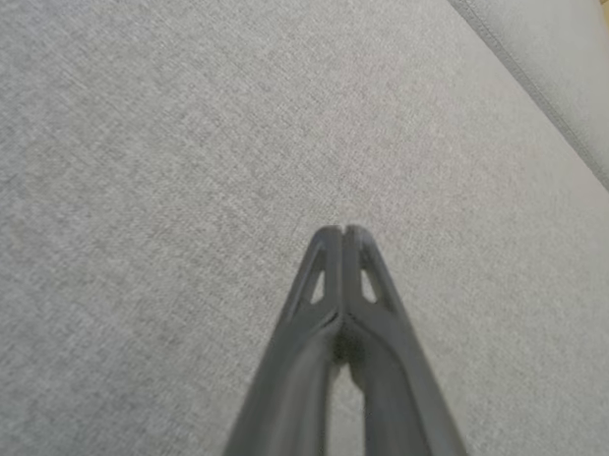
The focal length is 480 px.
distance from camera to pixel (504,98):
33.5 cm
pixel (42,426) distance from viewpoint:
11.5 cm
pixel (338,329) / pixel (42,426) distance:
8.0 cm
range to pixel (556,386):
22.6 cm
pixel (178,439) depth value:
13.0 cm
